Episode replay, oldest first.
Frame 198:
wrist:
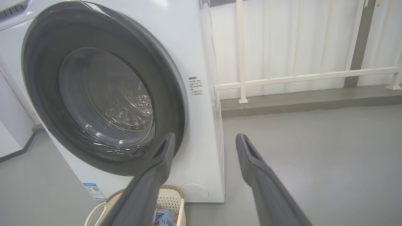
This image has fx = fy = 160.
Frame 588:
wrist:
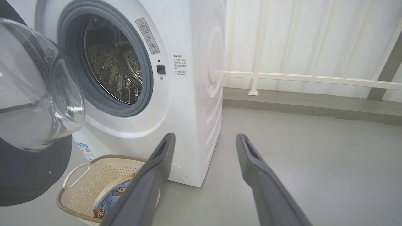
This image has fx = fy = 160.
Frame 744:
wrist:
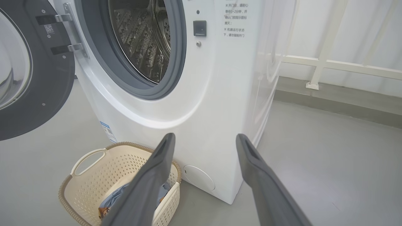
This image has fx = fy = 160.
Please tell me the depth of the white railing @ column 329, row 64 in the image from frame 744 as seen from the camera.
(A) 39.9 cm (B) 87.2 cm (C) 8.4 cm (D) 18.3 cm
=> (B) 87.2 cm
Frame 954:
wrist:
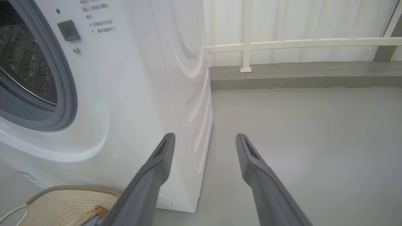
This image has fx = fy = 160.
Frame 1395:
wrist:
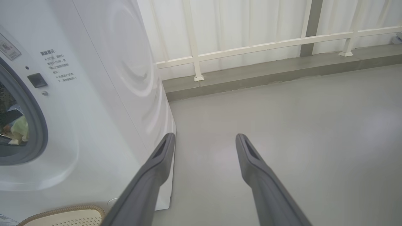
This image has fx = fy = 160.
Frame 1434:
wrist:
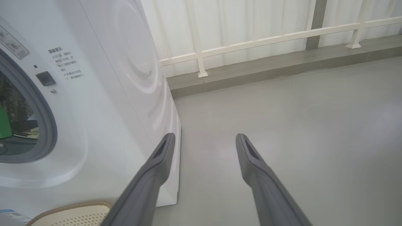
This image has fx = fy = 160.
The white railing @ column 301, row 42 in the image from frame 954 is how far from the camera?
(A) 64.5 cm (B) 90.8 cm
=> (B) 90.8 cm
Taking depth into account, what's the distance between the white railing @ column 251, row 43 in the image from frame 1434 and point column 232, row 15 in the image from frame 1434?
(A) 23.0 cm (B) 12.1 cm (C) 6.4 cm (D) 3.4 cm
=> (A) 23.0 cm
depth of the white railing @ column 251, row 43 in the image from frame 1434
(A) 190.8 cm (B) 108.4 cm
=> (B) 108.4 cm
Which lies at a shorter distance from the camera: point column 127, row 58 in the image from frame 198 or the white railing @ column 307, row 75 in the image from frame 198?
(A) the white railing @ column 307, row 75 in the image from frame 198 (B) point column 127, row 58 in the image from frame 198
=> (B) point column 127, row 58 in the image from frame 198
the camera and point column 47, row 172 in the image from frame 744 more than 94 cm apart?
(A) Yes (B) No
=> (B) No
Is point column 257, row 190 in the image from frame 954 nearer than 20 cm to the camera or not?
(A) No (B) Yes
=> (B) Yes
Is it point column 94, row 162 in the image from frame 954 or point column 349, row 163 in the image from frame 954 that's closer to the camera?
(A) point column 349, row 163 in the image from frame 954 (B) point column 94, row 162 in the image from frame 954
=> (B) point column 94, row 162 in the image from frame 954
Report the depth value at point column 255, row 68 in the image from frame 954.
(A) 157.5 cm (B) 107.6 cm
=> (B) 107.6 cm
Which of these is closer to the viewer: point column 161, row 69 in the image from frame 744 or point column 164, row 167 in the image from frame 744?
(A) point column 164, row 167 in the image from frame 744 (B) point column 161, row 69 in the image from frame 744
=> (A) point column 164, row 167 in the image from frame 744
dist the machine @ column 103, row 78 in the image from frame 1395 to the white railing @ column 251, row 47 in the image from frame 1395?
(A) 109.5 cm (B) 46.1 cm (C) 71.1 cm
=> (A) 109.5 cm
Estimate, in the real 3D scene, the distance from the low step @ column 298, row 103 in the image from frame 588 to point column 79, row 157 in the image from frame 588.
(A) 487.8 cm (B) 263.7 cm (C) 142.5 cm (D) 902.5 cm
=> (C) 142.5 cm
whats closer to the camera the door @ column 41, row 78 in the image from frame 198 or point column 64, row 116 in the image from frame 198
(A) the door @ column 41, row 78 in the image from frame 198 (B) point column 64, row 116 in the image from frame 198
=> (A) the door @ column 41, row 78 in the image from frame 198
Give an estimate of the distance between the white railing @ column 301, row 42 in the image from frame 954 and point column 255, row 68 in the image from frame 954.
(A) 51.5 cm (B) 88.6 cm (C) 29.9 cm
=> (C) 29.9 cm
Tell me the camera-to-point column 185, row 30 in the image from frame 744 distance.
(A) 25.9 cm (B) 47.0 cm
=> (A) 25.9 cm
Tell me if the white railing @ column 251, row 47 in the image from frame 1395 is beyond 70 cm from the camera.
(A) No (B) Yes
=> (B) Yes
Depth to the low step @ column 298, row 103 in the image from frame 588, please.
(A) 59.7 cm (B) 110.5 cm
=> (B) 110.5 cm
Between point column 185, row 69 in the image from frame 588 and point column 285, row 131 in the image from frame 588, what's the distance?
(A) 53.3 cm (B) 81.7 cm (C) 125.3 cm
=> (B) 81.7 cm
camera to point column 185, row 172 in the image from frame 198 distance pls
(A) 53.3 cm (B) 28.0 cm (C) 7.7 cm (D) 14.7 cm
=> (A) 53.3 cm
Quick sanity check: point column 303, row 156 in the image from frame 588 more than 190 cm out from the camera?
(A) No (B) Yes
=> (A) No
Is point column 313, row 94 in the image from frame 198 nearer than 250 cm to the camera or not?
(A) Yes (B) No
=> (A) Yes
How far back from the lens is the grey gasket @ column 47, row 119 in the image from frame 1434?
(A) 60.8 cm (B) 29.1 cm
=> (B) 29.1 cm
